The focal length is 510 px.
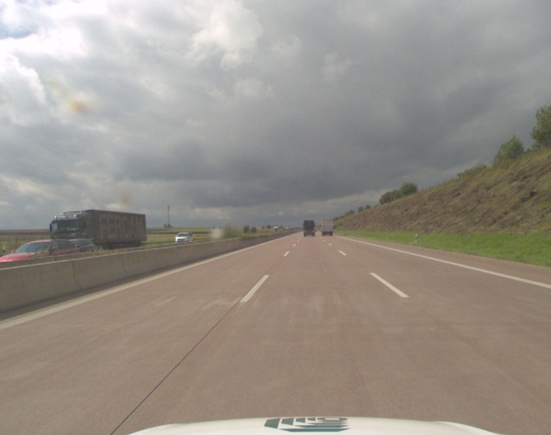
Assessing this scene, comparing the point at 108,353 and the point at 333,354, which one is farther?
the point at 108,353

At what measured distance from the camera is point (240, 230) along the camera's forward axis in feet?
158

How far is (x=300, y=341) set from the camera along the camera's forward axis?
6.76 meters

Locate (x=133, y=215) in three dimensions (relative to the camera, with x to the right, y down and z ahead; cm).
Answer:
(-1450, -16, 5288)

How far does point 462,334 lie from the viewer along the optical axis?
22.5ft

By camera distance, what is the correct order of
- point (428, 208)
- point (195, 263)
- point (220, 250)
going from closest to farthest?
point (195, 263)
point (220, 250)
point (428, 208)

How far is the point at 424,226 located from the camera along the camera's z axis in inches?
2517

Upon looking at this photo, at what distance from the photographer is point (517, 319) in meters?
7.91

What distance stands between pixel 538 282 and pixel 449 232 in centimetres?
3723

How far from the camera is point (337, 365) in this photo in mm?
5695

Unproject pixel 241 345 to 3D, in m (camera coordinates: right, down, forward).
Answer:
(-0.43, 1.67, 6.70)

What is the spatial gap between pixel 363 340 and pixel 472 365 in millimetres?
1674

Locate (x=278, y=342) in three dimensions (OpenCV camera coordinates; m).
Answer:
(0.05, 1.65, 6.77)

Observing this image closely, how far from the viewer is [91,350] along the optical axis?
669cm

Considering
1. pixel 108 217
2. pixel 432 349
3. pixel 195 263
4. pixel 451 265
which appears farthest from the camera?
pixel 108 217

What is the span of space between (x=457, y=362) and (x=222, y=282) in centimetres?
999

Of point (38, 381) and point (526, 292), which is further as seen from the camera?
point (526, 292)

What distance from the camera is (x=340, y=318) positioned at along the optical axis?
8.55 metres

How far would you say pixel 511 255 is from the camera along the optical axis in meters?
23.9

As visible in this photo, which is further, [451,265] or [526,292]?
[451,265]

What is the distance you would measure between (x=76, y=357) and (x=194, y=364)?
1.58m

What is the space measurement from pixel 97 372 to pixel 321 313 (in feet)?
14.6

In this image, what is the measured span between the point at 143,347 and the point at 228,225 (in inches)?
1616
